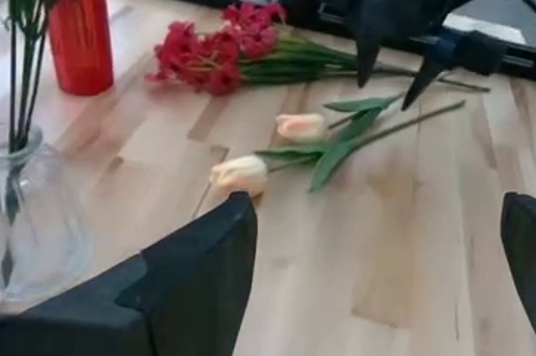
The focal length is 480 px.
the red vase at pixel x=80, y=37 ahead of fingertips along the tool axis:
35 cm
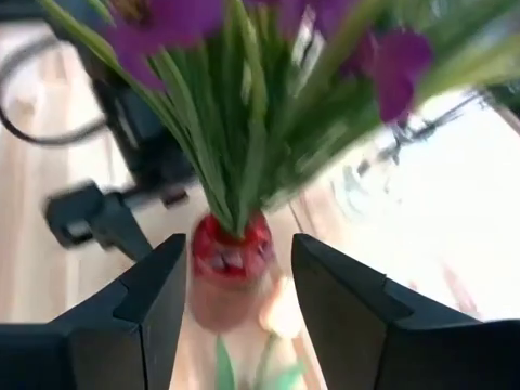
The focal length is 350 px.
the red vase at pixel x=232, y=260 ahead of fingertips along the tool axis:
7 cm
